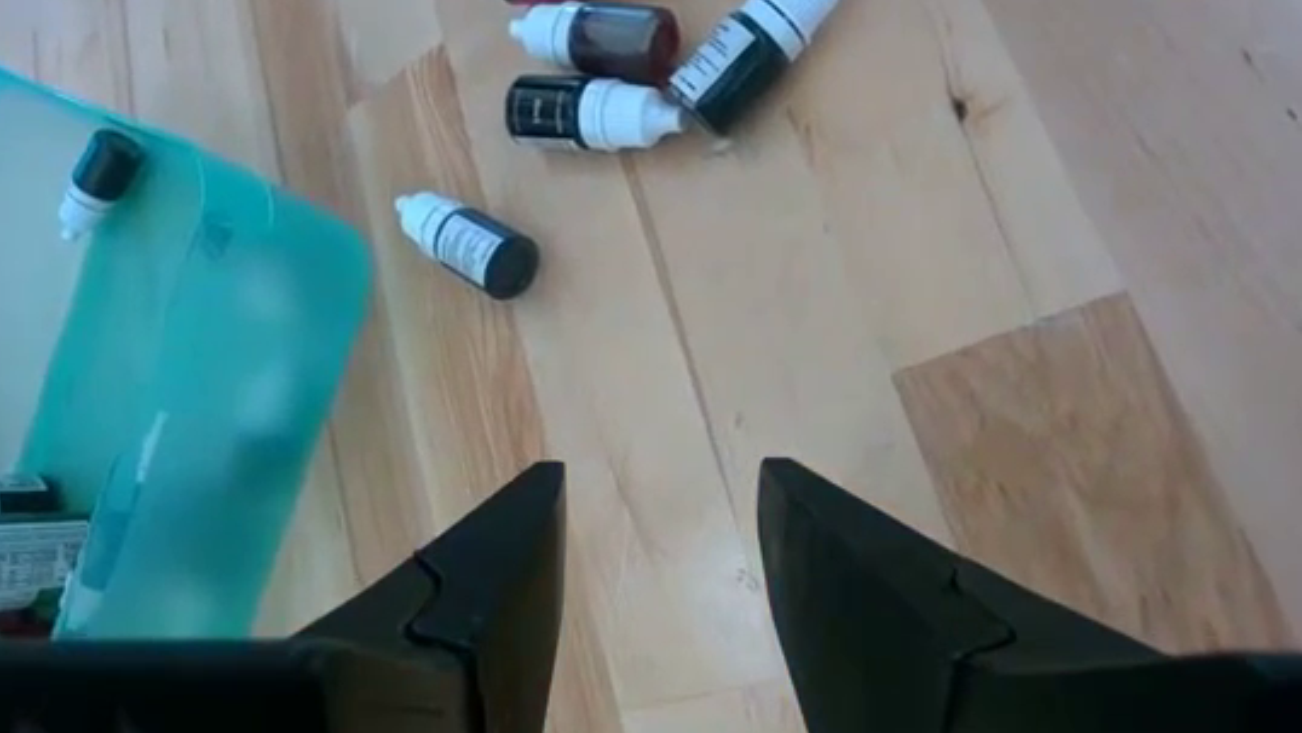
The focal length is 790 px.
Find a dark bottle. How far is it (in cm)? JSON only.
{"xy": [598, 39], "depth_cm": 19.7}
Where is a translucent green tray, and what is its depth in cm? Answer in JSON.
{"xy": [114, 364], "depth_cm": 31.6}
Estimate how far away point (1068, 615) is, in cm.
6.3
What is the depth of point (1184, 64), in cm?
15.0
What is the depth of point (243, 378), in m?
0.22
